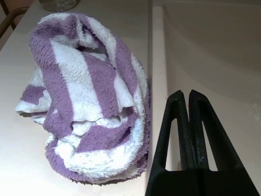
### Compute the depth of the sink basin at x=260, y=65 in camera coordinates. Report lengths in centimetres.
39.0 cm.

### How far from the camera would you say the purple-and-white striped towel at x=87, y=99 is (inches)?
9.0 in.

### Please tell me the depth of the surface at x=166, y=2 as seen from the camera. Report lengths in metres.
0.344 m.

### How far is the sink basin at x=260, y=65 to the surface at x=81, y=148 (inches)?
13.2 in.

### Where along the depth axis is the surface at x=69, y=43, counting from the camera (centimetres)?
26.5 cm.

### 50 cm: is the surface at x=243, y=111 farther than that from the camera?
No.

